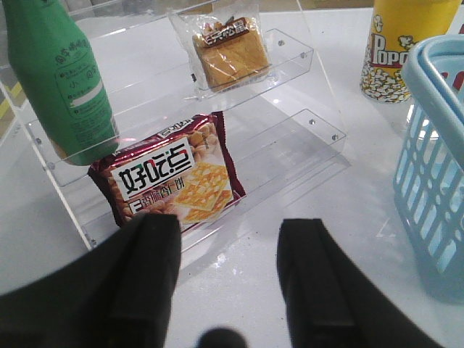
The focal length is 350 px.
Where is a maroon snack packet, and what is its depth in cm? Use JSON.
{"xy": [177, 172], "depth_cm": 36.1}
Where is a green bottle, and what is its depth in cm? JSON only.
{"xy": [51, 56], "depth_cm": 28.1}
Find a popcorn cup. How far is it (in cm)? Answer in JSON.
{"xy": [402, 23], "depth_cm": 48.7}
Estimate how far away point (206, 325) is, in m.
0.347
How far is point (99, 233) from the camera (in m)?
0.425
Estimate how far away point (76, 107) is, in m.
0.315
